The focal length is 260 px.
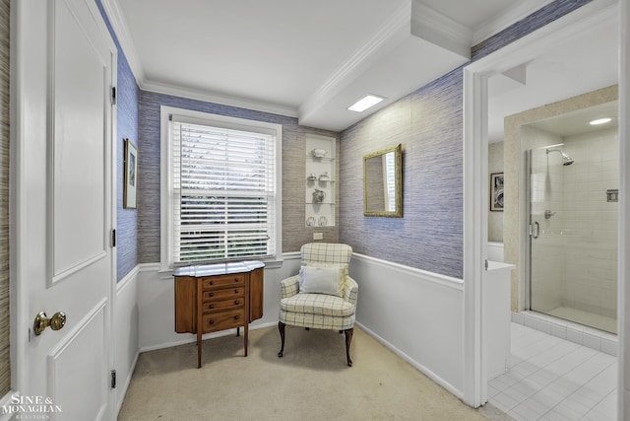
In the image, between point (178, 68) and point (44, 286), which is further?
point (178, 68)

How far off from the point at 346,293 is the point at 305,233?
95 centimetres

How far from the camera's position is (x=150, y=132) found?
2461 millimetres

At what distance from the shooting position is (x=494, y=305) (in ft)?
6.78

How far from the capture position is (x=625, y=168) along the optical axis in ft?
3.34

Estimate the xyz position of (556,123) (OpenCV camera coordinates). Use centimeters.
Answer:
(277, -99, 301)

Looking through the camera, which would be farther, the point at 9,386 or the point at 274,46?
the point at 274,46

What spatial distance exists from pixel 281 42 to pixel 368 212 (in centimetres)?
175

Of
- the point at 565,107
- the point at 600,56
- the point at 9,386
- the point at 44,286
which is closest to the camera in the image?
the point at 9,386

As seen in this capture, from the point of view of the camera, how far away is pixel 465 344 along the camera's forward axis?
1829mm

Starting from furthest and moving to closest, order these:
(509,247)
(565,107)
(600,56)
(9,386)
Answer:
(509,247) → (565,107) → (600,56) → (9,386)

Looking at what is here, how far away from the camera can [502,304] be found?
2113 mm

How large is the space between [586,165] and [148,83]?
4.96 metres

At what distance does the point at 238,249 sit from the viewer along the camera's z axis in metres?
2.87

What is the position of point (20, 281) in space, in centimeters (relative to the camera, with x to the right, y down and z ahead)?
(-84, 20, 74)

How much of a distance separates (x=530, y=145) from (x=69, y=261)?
4311 mm

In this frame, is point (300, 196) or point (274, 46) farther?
point (300, 196)

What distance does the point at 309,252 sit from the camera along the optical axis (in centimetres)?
299

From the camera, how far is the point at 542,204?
3289 millimetres

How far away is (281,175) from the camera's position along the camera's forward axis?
304 cm

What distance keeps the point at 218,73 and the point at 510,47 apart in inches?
86.1

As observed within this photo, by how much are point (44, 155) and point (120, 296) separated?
132cm

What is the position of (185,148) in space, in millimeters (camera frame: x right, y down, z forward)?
(-1303, -624, 2637)
